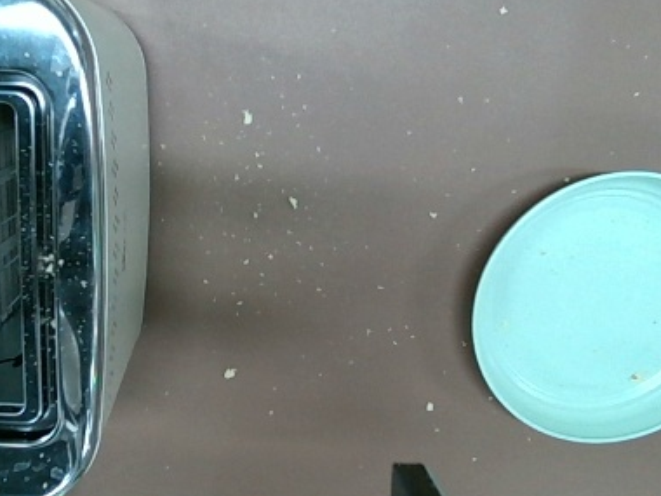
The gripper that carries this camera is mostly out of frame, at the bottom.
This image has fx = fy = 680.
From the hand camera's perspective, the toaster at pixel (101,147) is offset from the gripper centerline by 83 mm up.
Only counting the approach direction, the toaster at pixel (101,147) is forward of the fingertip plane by 126 mm.
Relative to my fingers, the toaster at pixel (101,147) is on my left.
